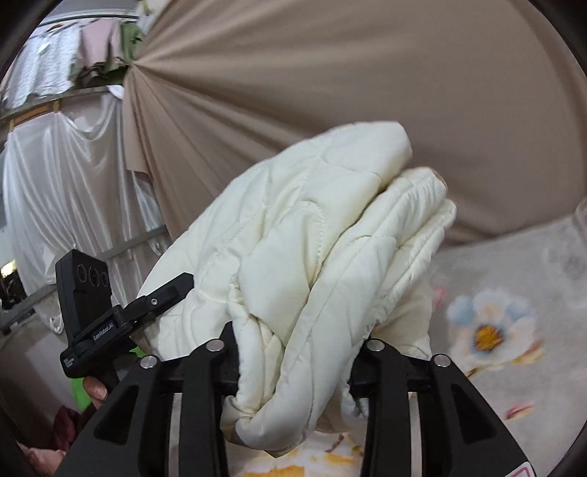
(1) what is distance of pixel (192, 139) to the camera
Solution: The distance between the lens and pixel (192, 139) is 591 millimeters.
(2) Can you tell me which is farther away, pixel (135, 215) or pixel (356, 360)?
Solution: Comparing how far pixel (135, 215) and pixel (356, 360) are from the camera, the farther is pixel (135, 215).
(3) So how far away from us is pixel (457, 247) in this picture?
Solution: Seen from the camera, pixel (457, 247) lies at a depth of 404 millimeters.
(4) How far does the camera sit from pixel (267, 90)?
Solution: The camera's distance to pixel (267, 90) comes out to 389 millimeters.
